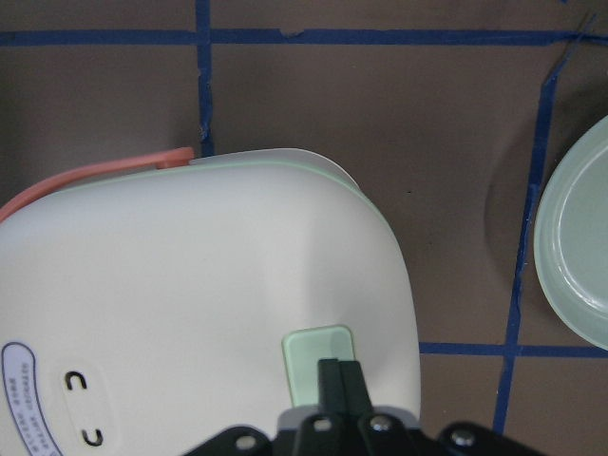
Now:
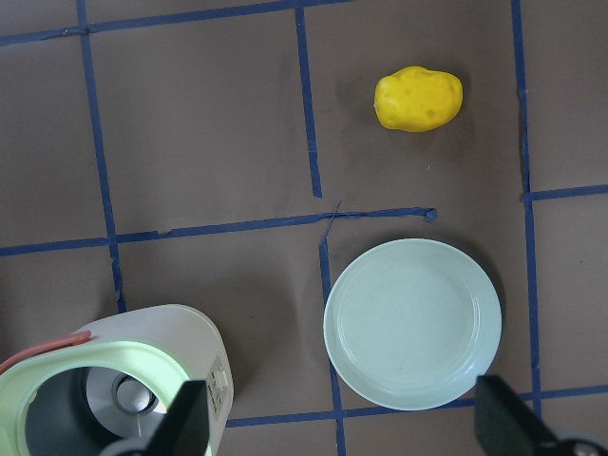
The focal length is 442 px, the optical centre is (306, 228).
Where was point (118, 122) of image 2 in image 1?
out of view
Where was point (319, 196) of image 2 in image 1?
[562, 2]
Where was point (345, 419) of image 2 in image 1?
[518, 358]
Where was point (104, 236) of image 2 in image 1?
[191, 28]
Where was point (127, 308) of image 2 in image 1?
[216, 153]
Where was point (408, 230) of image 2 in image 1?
out of view
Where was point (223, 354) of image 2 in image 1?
hidden
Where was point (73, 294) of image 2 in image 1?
[131, 122]
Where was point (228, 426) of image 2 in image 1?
hidden
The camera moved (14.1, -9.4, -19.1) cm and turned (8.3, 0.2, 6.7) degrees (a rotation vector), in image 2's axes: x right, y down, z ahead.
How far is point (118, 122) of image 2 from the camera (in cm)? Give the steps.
Match in image 1: out of view, so can't triangulate
Depth by eye ≈ 50.6 cm
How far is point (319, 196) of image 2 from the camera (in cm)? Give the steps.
Match in image 1: (562, 2)
Lens distortion: small
With the camera's turn undone = (562, 2) rotated by (-8.3, -0.2, -6.7) degrees = (521, 52)
Disparity in x = 521 - 319 = 202 px
Pixels from centre = 521 - 306 = 215 px
Depth = (focal length · move right - pixels from centre · move ahead) / disparity = (442 · 14.1 - 215 · (-19.1)) / 202 = (6232.2 - (-4106.5)) / 202 = 10338.7 / 202 = 51.2 cm
